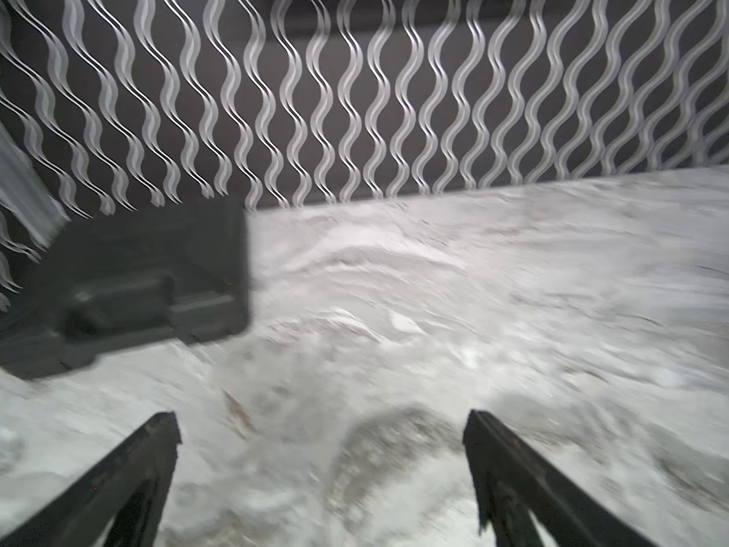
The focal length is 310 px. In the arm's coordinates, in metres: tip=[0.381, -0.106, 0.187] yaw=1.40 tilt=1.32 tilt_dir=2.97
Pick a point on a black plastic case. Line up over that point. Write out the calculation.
Black plastic case: at (136, 278)
Where the gripper would land: (329, 542)
Offset right in the picture ~ -0.202 m
Offset up in the picture ~ 0.196 m
Picture right, in the arm's axes = (cos(yaw), sin(yaw)) = (cos(1.40), sin(1.40)) = (0.170, 0.985)
Picture up, in the arm's axes = (-sin(yaw), cos(yaw)) = (-0.985, 0.170)
Move = offset right * picture right + offset up * picture up = -0.202 * (0.170, 0.985) + 0.196 * (-0.985, 0.170) = (-0.227, -0.166) m
New position = tip + move = (0.381, -0.106) + (-0.227, -0.166) = (0.154, -0.272) m
Length of the move = sqrt((-0.227)**2 + (-0.166)**2) = 0.281 m
Lined up already (within 0.02 m)? 0.281 >= 0.02, so no
